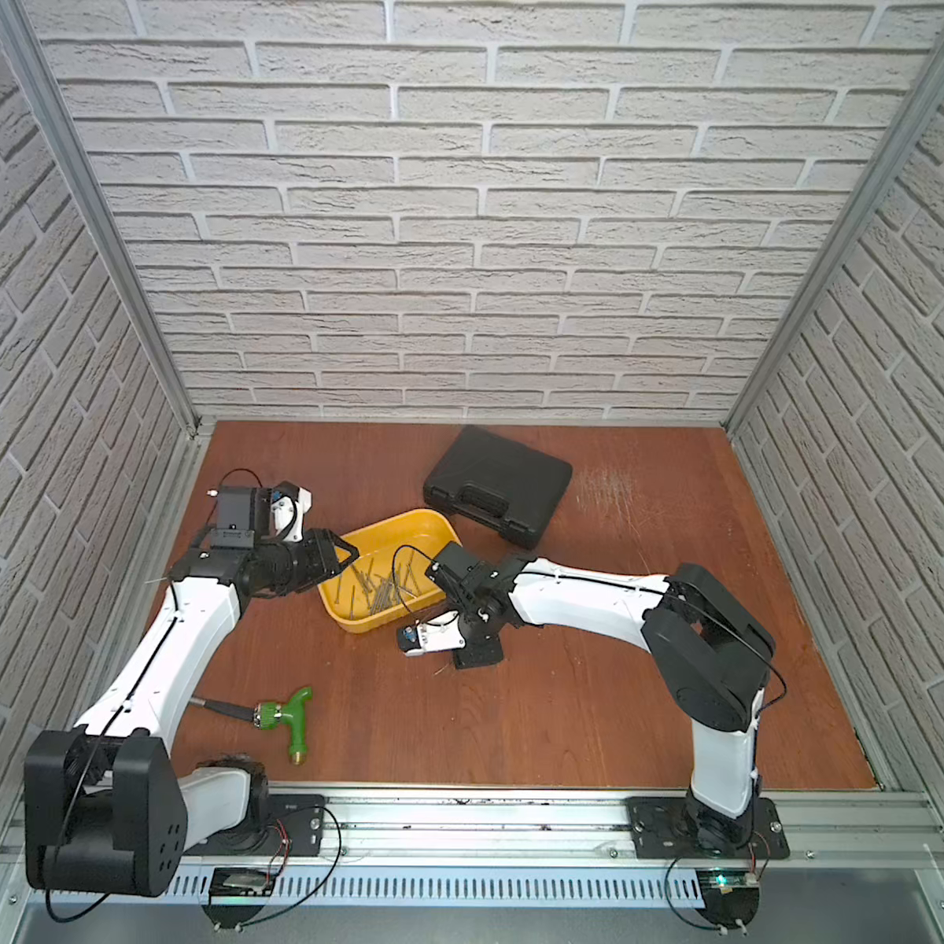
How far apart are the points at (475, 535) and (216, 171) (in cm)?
72.9
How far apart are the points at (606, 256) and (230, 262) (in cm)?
64.9
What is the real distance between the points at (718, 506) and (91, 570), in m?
1.13
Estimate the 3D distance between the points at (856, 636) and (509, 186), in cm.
90.2
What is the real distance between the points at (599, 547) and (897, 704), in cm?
47.6
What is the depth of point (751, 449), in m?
1.22
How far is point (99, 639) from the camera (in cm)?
95.5
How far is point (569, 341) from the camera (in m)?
1.11
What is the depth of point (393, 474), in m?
1.14
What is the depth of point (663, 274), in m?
1.00
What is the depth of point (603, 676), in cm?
89.1
